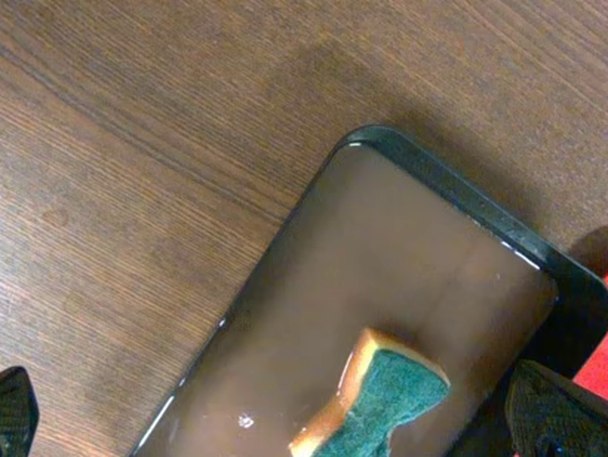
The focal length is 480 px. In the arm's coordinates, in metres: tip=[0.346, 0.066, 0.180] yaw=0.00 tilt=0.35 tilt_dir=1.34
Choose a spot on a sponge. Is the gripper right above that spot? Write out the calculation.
Sponge: at (395, 383)
Where the gripper would land: (246, 240)
Offset right in the image ≈ 0.084 m
Offset up in the image ≈ -0.079 m
Image right, in the arm's axes = (cos(yaw), sin(yaw)) = (cos(0.00), sin(0.00)) = (1.000, 0.000)
Image up, in the arm's axes = (-sin(yaw), cos(yaw)) = (0.000, 1.000)
Move = offset right × image right + offset up × image up = 0.084 × (1.000, 0.000) + (-0.079) × (0.000, 1.000) = (0.084, -0.079) m
New position = tip + move = (0.346, 0.066) + (0.084, -0.079) = (0.430, -0.013) m
Length of the move = √(0.084² + (-0.079)²) = 0.115 m
Lined up (within 0.02 m)? 0.115 ≥ 0.02, so no
